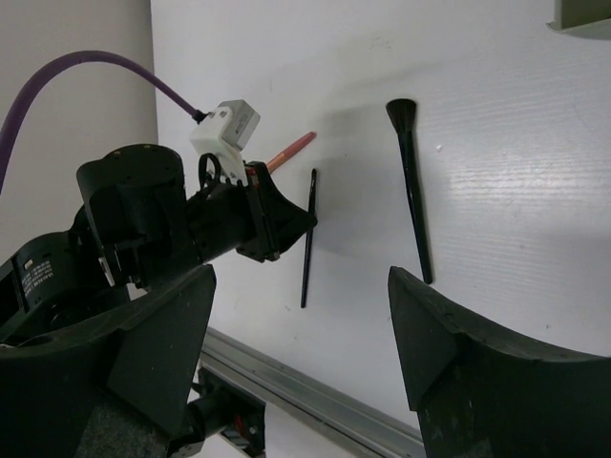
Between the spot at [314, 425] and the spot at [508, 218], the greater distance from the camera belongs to the spot at [314, 425].
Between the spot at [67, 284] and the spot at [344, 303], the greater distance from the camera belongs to the spot at [344, 303].
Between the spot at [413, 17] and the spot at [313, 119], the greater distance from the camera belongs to the spot at [313, 119].
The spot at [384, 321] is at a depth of 391 millimetres.
